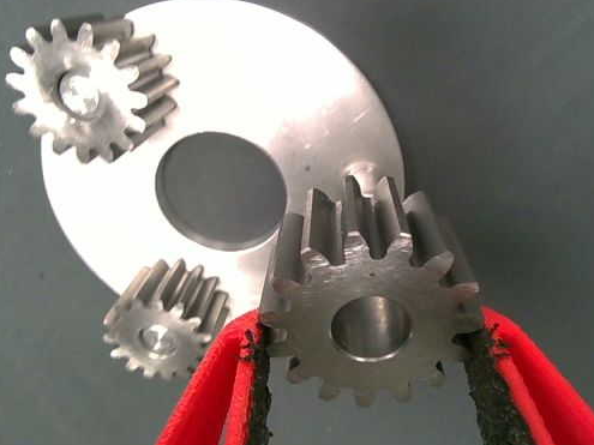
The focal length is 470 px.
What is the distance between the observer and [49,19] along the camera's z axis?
16.2cm

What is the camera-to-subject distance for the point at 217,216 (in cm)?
19.0

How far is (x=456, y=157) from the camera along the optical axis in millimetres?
168

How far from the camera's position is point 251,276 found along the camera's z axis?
0.640 feet

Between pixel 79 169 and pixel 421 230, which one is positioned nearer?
pixel 421 230

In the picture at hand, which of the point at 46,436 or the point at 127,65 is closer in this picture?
the point at 127,65

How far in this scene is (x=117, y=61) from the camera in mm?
134

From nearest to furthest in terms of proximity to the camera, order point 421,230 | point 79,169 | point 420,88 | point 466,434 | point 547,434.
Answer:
point 547,434 → point 421,230 → point 420,88 → point 79,169 → point 466,434

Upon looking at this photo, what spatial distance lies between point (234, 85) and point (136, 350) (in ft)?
0.343

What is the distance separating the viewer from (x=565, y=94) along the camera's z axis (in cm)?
15.4

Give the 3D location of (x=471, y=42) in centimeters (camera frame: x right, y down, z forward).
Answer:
(5.8, -6.0, 14.9)

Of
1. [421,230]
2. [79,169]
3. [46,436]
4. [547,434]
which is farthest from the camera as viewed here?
[46,436]

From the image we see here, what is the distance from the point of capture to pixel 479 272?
19.1 cm

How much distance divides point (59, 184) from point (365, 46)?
126mm

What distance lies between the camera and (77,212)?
18.8 centimetres

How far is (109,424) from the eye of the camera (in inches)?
10.08

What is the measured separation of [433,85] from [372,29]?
0.029 m

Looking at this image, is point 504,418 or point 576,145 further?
point 576,145

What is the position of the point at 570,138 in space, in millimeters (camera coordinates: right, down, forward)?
(99, -31, 161)

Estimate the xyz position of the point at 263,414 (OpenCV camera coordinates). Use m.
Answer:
(-0.006, 0.032, 0.078)

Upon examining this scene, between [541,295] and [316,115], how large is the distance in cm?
12.4

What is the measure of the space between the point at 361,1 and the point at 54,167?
0.419 feet

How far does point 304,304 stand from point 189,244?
0.385 feet
